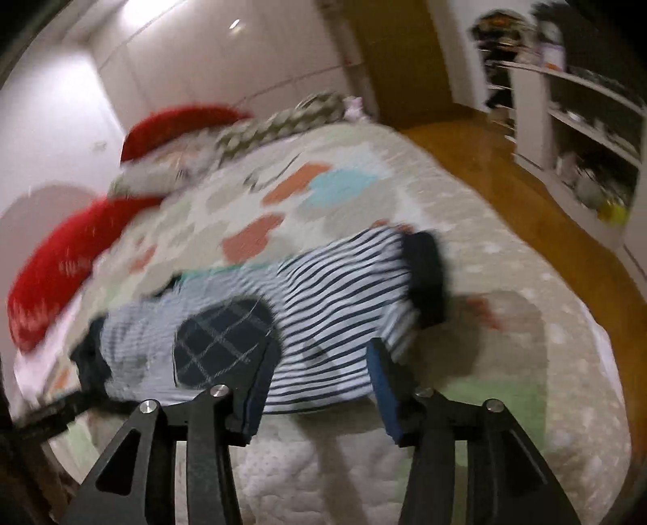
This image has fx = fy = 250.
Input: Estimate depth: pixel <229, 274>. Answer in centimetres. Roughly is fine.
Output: Somewhere near 22 centimetres.
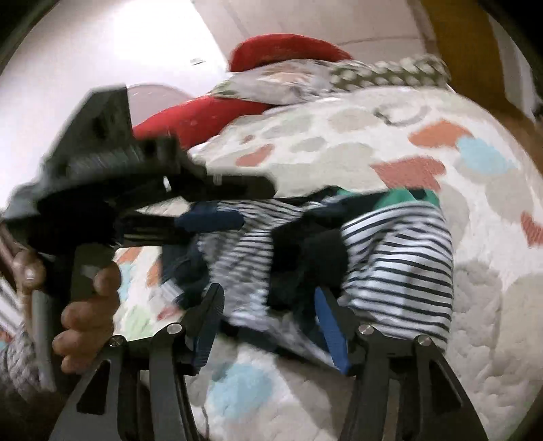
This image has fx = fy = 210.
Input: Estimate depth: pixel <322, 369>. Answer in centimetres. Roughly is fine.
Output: Somewhere near 11 centimetres.
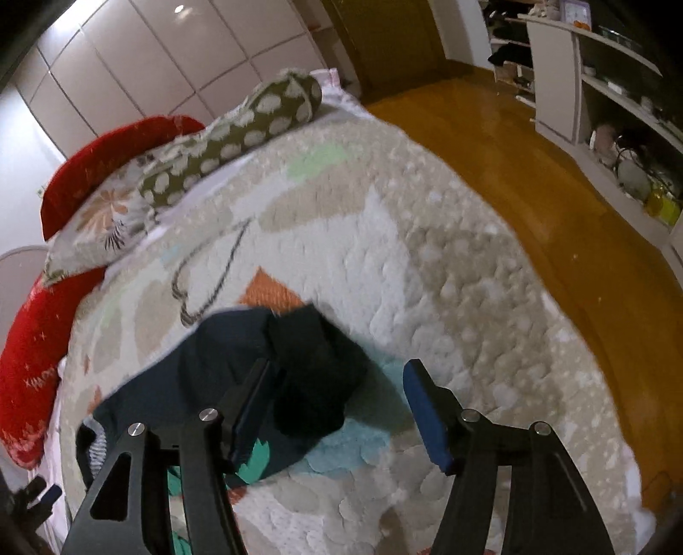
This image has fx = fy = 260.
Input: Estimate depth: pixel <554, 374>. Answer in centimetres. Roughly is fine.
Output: Somewhere near 10 centimetres.
